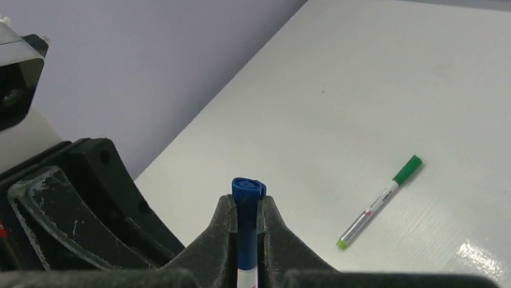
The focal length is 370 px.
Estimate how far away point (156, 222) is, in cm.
19.0
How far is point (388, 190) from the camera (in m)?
0.426
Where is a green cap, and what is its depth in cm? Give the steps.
Pixel: (415, 163)
Endpoints: (397, 182), (419, 158)
Apparent size = sqrt((419 - 397)**2 + (182 - 158)**2) = 33 px
Real size ~ 3.9 cm
Depth = focal length * real size / apparent size = 370 * 3.9 / 33 = 43.7 cm
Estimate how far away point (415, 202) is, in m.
0.411
